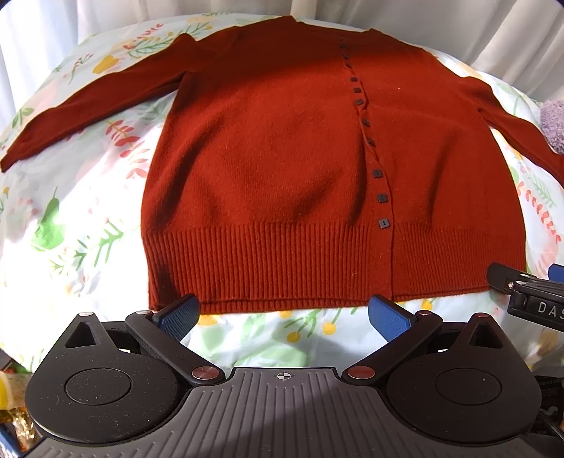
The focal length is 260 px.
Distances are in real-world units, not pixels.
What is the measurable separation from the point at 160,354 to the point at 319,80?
36.1 centimetres

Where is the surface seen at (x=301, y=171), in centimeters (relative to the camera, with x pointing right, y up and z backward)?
(1.9, 6.2, -25.1)

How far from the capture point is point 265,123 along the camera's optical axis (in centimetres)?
27.7

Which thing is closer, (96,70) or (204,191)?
(204,191)

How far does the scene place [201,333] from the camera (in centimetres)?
19.6

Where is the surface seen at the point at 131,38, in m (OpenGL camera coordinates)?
(-0.333, 0.435, -0.386)

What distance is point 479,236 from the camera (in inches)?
9.15

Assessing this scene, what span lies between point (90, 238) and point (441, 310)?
0.358 meters

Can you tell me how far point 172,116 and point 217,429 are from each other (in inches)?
12.65

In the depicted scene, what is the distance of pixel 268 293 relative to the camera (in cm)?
21.0

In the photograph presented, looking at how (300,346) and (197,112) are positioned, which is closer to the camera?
(300,346)

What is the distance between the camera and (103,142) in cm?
27.5

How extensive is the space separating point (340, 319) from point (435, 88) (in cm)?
38.8

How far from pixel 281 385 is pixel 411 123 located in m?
0.340

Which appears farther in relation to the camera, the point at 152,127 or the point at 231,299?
the point at 152,127

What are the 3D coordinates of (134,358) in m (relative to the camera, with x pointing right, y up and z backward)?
(-0.042, -0.036, -0.061)

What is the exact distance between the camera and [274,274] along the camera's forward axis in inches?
8.47

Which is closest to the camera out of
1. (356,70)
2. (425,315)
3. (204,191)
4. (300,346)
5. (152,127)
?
(425,315)

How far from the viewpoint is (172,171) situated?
244 millimetres

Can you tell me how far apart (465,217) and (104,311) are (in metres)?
0.381

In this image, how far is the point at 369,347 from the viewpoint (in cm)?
19.5

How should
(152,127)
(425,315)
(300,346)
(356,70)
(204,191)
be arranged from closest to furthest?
(425,315), (300,346), (204,191), (152,127), (356,70)

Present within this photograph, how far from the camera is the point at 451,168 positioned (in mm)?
265
